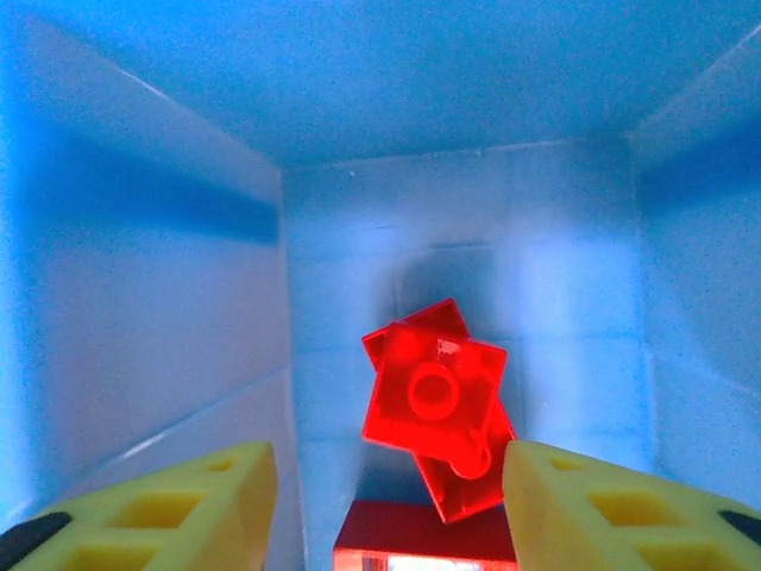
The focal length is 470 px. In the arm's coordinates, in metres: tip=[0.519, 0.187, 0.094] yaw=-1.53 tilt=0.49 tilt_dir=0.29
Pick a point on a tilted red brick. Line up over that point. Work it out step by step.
Tilted red brick: at (434, 399)
Going straight down, the gripper lands at: (408, 410)
Gap right in the picture ~ 0.008 m
Gap up in the picture ~ 0.004 m
Picture right, in the arm's axes = (cos(yaw), sin(yaw)) = (cos(-1.53), sin(-1.53)) = (0.041, -0.999)
Picture up, in the arm's axes = (-sin(yaw), cos(yaw)) = (0.999, 0.041)
Move = gap right * picture right + gap up * picture up = 0.008 * (0.041, -0.999) + 0.004 * (0.999, 0.041) = (0.004, -0.008) m
Target = tip + move = (0.519, 0.187) + (0.004, -0.008) = (0.523, 0.179) m
Length of the move = sqrt(0.004**2 + (-0.008)**2) = 0.009 m
Already lined up (within 0.02 m)? 0.009 < 0.02, so yes
